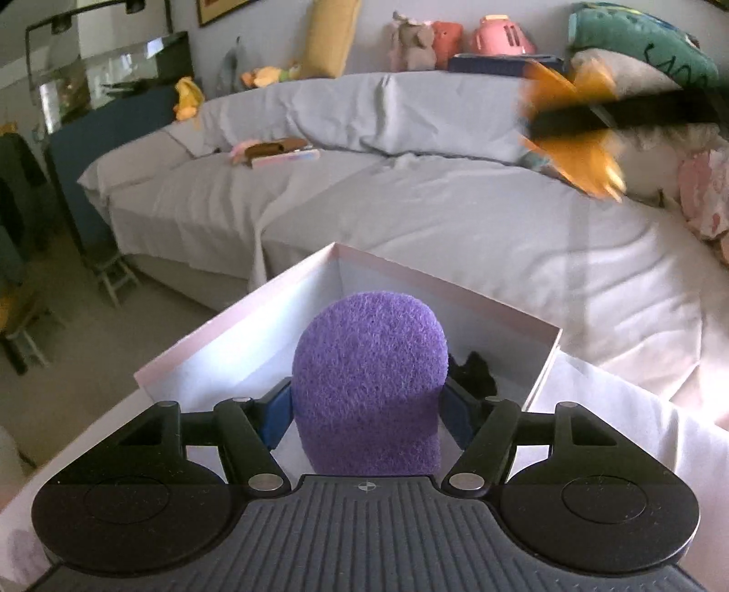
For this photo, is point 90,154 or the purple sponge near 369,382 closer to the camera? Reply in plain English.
The purple sponge near 369,382, I think.
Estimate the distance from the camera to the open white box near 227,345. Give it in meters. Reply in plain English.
That's 0.232 m.
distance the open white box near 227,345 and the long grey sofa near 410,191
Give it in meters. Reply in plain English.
Close to 0.586 m.
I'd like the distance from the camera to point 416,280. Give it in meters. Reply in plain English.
It's 0.248 m away.
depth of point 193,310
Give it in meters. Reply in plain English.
Close to 1.177 m.
